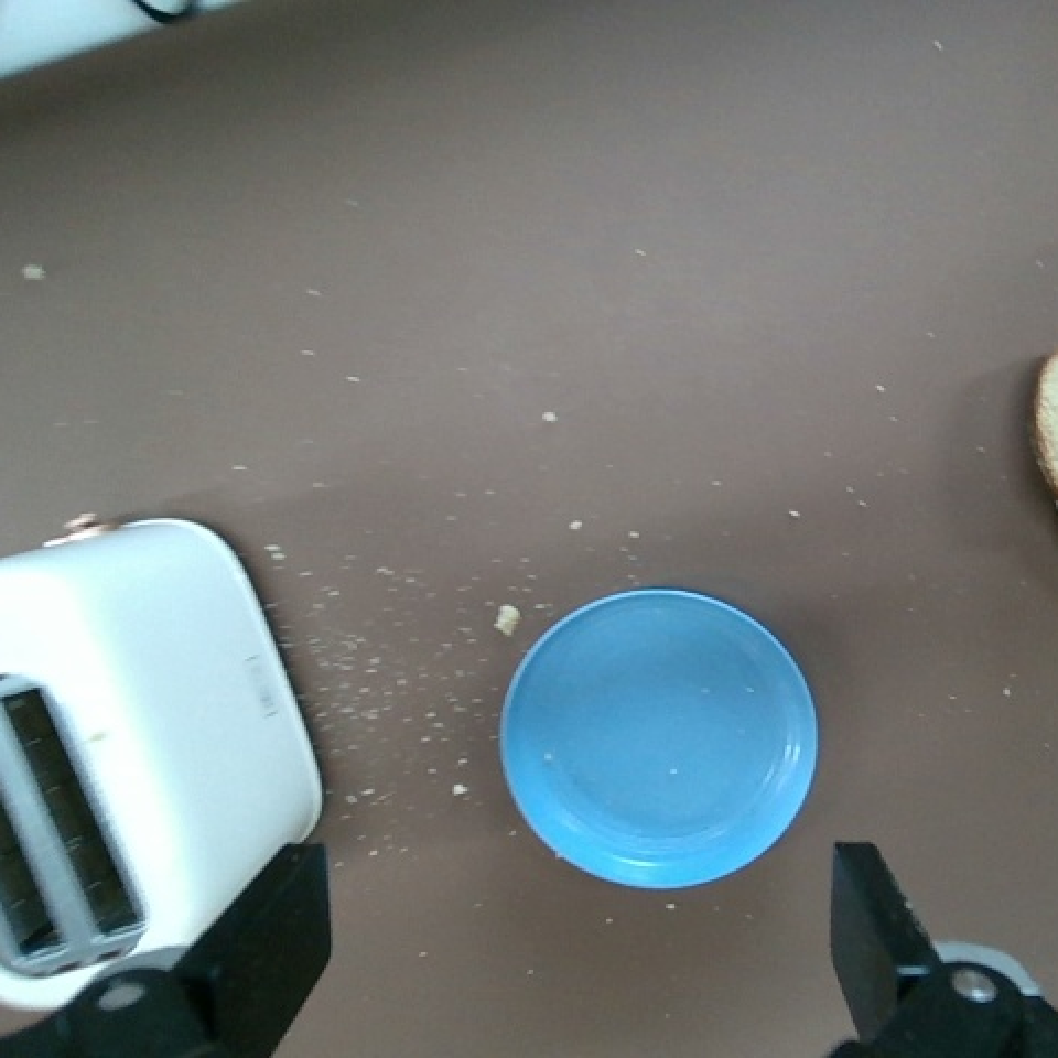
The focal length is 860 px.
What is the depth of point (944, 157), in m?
0.502
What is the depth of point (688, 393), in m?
0.525
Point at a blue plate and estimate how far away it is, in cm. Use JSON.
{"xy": [657, 715], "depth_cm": 54.9}
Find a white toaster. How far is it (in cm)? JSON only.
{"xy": [124, 770], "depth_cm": 39.8}
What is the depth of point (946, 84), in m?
0.496
